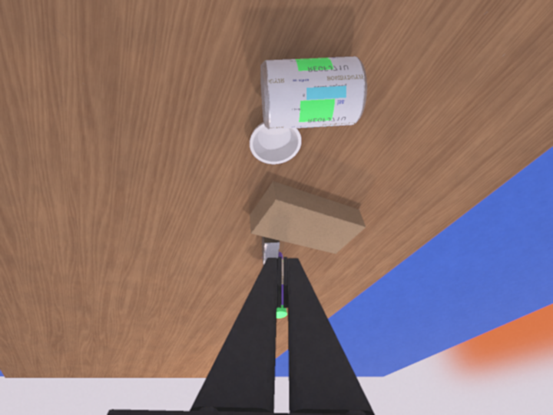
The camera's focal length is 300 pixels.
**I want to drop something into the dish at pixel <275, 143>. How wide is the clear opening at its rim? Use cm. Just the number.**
6.3

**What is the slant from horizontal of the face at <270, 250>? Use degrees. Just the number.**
0

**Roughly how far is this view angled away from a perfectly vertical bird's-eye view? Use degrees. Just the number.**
48

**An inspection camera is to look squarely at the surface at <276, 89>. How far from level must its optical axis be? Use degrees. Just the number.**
53

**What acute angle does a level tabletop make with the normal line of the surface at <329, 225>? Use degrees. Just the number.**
90

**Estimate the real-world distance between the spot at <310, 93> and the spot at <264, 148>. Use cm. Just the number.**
14.0

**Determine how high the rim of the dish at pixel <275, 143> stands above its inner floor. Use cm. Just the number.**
1.7

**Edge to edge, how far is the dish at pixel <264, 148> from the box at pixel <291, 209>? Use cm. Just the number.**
5.2

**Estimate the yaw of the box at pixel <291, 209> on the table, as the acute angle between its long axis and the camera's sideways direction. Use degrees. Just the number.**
29

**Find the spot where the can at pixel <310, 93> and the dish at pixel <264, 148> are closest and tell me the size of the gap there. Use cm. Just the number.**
0.8

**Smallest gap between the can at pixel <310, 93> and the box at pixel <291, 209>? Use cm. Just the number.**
12.9

